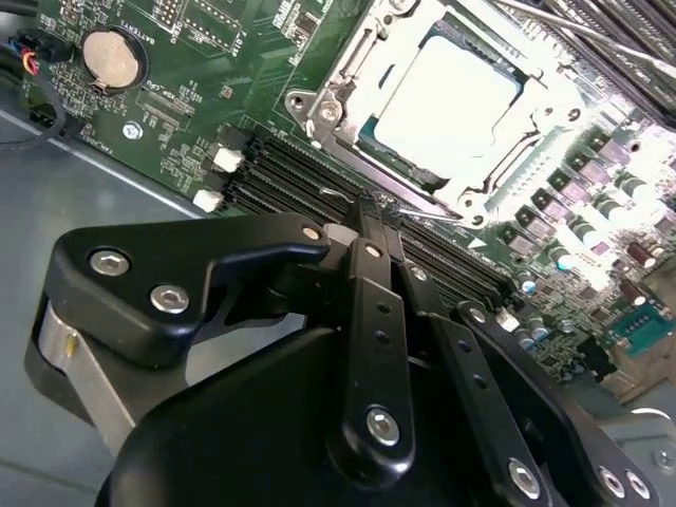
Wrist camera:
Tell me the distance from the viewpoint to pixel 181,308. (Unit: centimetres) Its depth is about 7.2 cm.
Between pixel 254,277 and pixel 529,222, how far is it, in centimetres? Around 13.2 cm, point to point.
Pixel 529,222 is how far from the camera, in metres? I'd estimate 0.182 m.
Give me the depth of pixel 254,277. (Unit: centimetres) Pixel 254,277 sits about 10.4 cm away.
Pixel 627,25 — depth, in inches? 5.7 in or so.
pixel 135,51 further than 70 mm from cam yes
